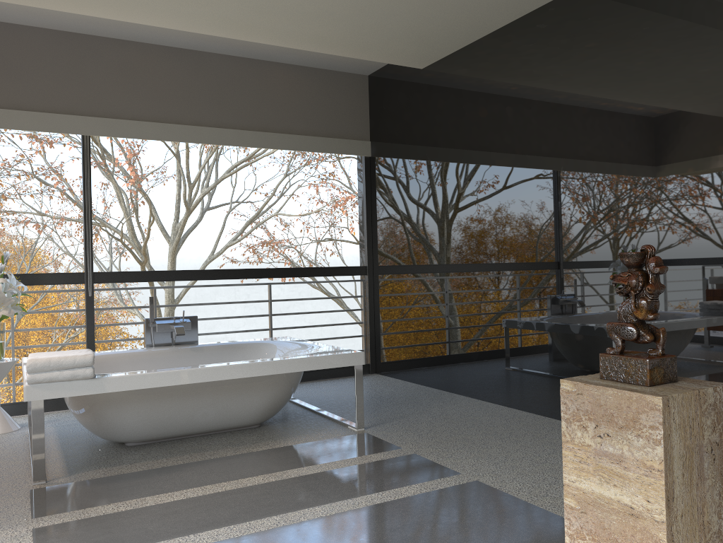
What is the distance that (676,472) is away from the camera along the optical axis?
1541 millimetres

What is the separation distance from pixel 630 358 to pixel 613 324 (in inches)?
4.2

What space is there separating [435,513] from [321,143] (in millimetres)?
4120

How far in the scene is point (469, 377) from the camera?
16.4ft

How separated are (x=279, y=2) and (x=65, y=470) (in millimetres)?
3079

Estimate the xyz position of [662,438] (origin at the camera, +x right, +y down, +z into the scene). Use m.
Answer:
(0.73, 0.42, 1.52)

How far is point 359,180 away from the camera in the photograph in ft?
36.0

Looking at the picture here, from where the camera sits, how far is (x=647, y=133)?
355 cm

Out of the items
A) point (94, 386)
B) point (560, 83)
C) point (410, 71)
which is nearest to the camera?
point (94, 386)

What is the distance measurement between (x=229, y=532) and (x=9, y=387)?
35.2 meters

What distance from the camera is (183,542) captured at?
2.41 m

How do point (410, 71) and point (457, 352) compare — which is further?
point (410, 71)

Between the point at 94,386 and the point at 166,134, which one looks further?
the point at 166,134

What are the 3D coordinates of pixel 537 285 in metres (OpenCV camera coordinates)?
(1.21, 0.14, 4.32)

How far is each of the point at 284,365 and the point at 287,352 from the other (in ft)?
3.01

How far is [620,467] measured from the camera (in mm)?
1630

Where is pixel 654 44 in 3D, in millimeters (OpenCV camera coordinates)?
(1637, -1232, 3495)

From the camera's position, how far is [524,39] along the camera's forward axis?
172 inches

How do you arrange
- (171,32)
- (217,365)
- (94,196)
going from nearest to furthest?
1. (217,365)
2. (171,32)
3. (94,196)

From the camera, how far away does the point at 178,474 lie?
324 cm

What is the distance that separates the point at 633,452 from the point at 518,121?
325 cm

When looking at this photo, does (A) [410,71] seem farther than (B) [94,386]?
Yes

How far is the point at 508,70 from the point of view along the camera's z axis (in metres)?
4.53
